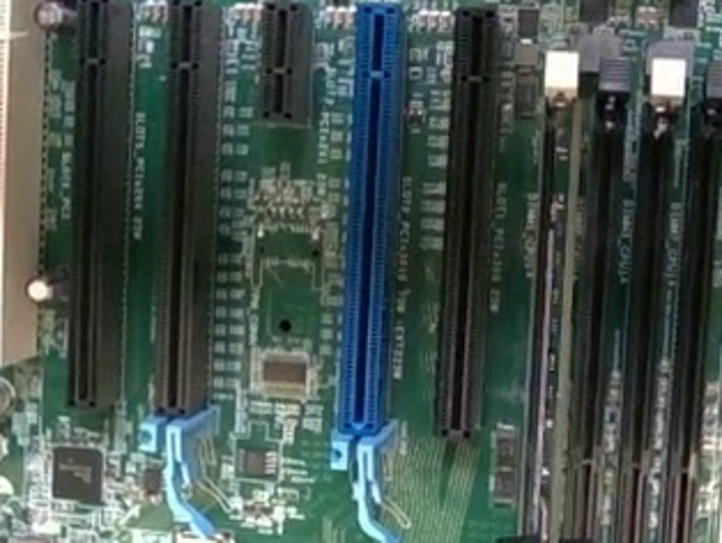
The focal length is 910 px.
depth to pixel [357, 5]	19 cm.
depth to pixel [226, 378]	21 cm.
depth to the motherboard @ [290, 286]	21 cm.
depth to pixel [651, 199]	18 cm.
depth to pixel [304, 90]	20 cm.
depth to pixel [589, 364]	19 cm.
